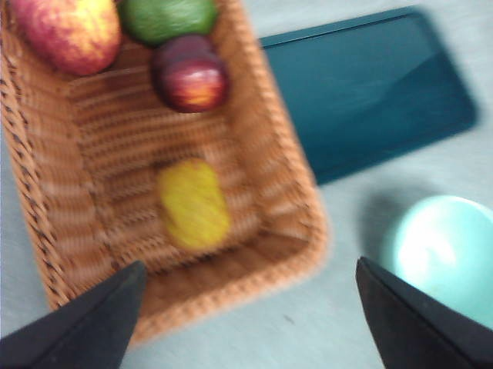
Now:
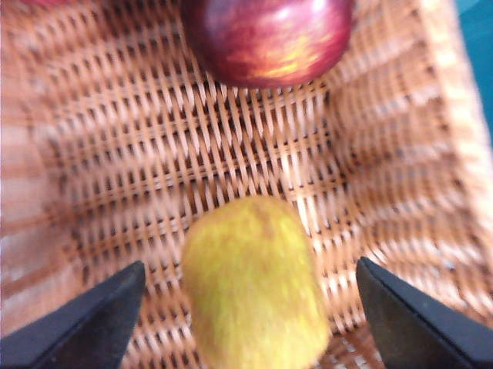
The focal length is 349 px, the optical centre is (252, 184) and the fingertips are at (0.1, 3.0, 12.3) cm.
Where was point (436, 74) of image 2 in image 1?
[264, 100]
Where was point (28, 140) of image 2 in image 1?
[67, 141]
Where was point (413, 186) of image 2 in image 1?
[267, 155]
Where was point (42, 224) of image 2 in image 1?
[78, 182]
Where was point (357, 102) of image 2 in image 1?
[238, 121]
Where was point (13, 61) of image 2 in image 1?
[59, 102]
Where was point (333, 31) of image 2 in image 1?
[219, 83]
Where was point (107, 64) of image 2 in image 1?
[108, 104]
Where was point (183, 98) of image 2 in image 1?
[149, 121]
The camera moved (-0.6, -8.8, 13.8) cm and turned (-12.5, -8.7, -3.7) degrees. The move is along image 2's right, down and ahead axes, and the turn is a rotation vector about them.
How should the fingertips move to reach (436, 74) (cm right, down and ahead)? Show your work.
Same point in image 1: (264, 100)
Lens distortion: small
Without the rotation = (264, 100) rotated by (12.5, 8.7, 3.7) degrees = (330, 14)
Parallax in x = 330 - 436 = -106 px
Pixels from centre = 330 - 252 = 78 px
Depth = (focal length · move right - pixels from centre · move ahead) / parallax = (349 · (-0.6) - 78 · 13.8) / (-106) = (-209.4 - 1076.4) / (-106) = -1285.8 / (-106) = 12.1 cm
Right of the camera = (x - centre x) · depth / focal length = (436 - 252) · 12.1 / 349 = 6.4 cm
Down from the camera = (y - centre y) · depth / focal length = (74 - 184) · 12.1 / 349 = -3.8 cm
Offset = (right, down, depth) - fingertips = (6.4, -3.8, 12.1) - (0.1, 3.0, 12.3) = (6.3, -6.8, -0.2) cm
Would closing now pinch that exact spot? no
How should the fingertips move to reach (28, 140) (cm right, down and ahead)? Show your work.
Same point in image 1: (67, 141)
Lens distortion: small
Without the rotation = (67, 141) rotated by (12.5, 8.7, 3.7) degrees = (128, 56)
Parallax in x = 128 - 28 = 100 px
Pixels from centre = 128 - 252 = -124 px
Depth = (focal length · move right - pixels from centre · move ahead) / parallax = (349 · (-0.6) - (-124) · 13.8) / 100 = (-209.4 - (-1711.2)) / 100 = 1501.8 / 100 = 15.0 cm
Right of the camera = (x - centre x) · depth / focal length = (28 - 252) · 15.0 / 349 = -9.6 cm
Down from the camera = (y - centre y) · depth / focal length = (140 - 184) · 15.0 / 349 = -1.9 cm
Offset = (right, down, depth) - fingertips = (-9.6, -1.9, 15.0) - (0.1, 3.0, 12.3) = (-9.7, -4.9, 2.7) cm
Would closing now pinch that exact spot? no
